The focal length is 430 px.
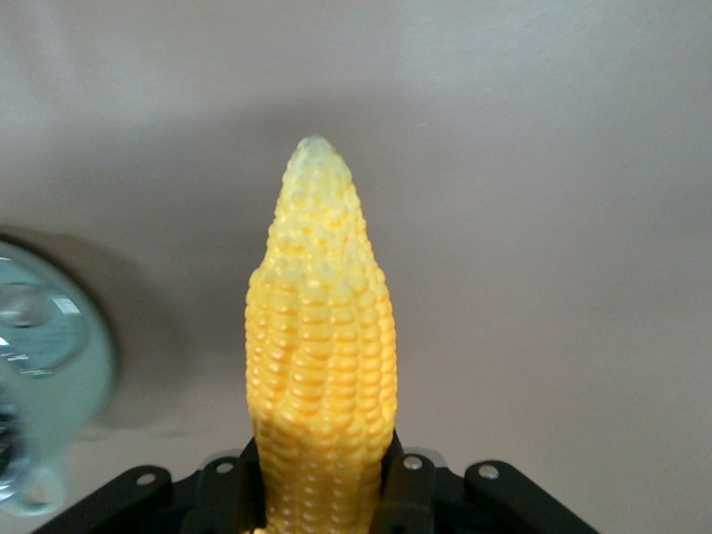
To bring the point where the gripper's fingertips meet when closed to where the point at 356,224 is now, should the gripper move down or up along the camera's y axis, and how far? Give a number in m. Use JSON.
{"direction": "up", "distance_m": 0.072}

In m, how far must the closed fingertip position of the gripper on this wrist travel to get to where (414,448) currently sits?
0.383

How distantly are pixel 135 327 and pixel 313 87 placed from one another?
0.316 metres

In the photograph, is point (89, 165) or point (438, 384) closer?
point (89, 165)

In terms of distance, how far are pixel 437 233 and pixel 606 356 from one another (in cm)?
22.1

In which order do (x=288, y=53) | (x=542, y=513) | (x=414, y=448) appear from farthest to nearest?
(x=414, y=448) → (x=288, y=53) → (x=542, y=513)

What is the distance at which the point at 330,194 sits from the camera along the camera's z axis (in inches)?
4.54

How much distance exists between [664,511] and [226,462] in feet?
2.040

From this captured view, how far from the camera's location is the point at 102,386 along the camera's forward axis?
46.5 cm

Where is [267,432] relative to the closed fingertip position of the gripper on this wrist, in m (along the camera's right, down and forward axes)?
(-0.013, -0.017, -0.050)

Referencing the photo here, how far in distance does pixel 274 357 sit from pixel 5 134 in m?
0.431

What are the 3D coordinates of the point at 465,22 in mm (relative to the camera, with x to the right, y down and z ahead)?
(81, -186, 323)

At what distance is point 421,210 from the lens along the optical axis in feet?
1.269

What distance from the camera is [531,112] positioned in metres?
0.346

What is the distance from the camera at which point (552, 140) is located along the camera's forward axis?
13.91 inches

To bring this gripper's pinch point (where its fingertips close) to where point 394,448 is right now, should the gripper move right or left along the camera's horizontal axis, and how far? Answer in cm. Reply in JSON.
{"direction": "right", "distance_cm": 2.1}

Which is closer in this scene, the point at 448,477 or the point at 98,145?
the point at 448,477

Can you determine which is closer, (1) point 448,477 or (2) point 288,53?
(1) point 448,477

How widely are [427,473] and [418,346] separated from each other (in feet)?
1.113

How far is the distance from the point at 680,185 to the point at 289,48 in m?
0.343

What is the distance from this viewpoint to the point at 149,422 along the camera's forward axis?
1.715 feet

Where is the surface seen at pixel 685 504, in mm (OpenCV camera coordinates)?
(391, 282, 511)

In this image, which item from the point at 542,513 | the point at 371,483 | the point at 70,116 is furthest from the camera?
the point at 70,116

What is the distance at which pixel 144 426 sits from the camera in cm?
52.7

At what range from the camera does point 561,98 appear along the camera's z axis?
1.114 feet

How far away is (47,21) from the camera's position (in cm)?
34.4

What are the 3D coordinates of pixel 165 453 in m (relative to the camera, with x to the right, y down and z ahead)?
(-0.247, 0.236, 0.545)
